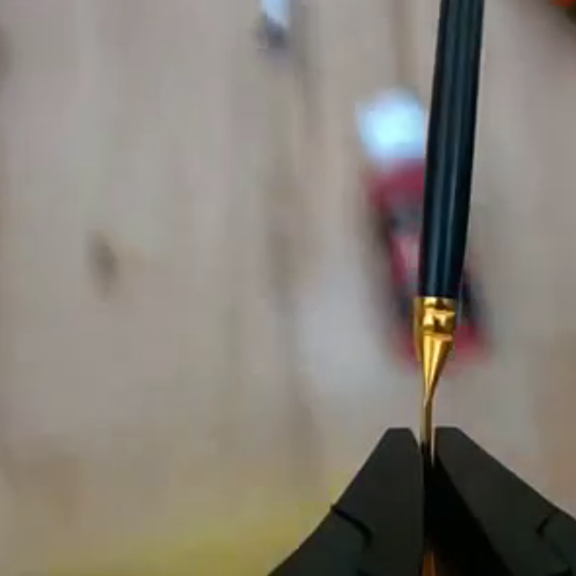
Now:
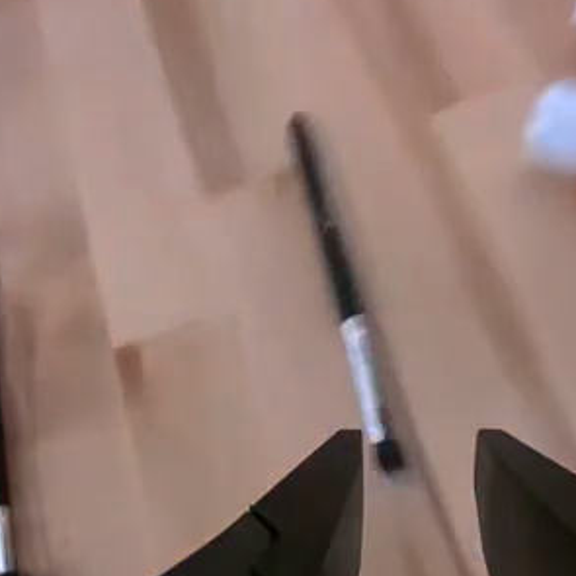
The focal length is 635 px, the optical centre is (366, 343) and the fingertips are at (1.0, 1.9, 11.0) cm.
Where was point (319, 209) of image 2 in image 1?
out of view
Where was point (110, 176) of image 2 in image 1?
out of view
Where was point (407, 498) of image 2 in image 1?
[278, 81]
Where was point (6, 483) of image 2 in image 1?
out of view
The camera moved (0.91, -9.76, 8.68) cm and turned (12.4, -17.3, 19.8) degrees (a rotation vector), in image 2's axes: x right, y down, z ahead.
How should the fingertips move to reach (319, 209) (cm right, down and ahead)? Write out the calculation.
In image 1: out of view, so can't triangulate
Estimated depth ~ 21.8 cm
Right of the camera = (x - centre x) * depth / focal length = (319 - 366) * 21.8 / 635 = -1.6 cm
Down from the camera = (y - centre y) * depth / focal length = (209 - 343) * 21.8 / 635 = -4.6 cm
Offset = (right, down, depth) - fingertips = (-1.6, -4.6, 21.8) - (1.0, 1.9, 11.0) = (-2.6, -6.5, 10.8) cm
Between the fingers? no
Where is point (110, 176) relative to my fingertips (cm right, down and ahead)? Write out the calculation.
In image 1: out of view, so can't triangulate
Estimated depth ~ 23.6 cm
Right of the camera = (x - centre x) * depth / focal length = (110 - 366) * 23.6 / 635 = -9.5 cm
Down from the camera = (y - centre y) * depth / focal length = (176 - 343) * 23.6 / 635 = -6.2 cm
Offset = (right, down, depth) - fingertips = (-9.5, -6.2, 23.6) - (1.0, 1.9, 11.0) = (-10.5, -8.1, 12.6) cm
Between the fingers? no
